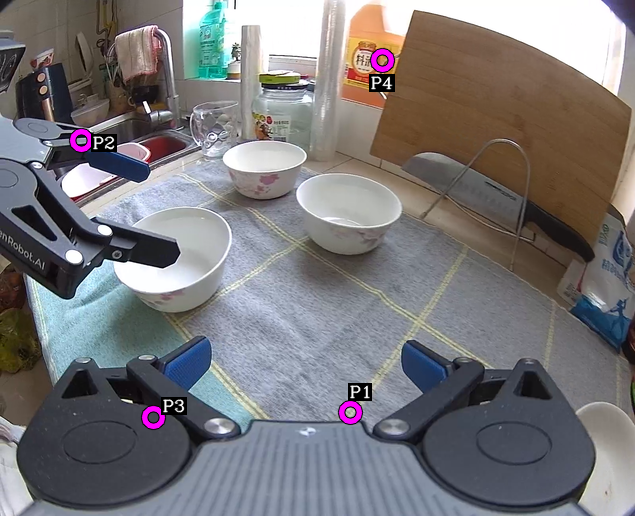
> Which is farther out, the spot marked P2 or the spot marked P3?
The spot marked P2, it's more distant.
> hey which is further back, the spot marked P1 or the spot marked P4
The spot marked P4 is more distant.
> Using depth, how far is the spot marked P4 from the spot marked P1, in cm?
My estimate is 49.7 cm.
